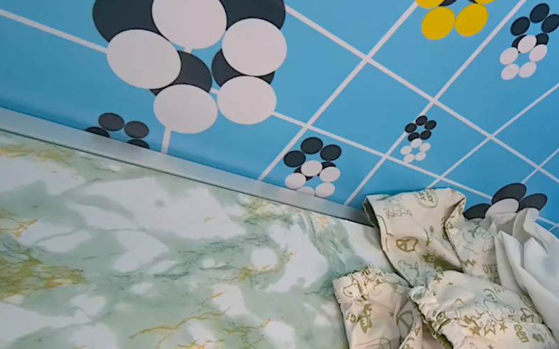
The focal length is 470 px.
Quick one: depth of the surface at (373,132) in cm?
54.2
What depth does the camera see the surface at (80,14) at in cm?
42.4
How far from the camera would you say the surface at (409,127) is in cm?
54.1
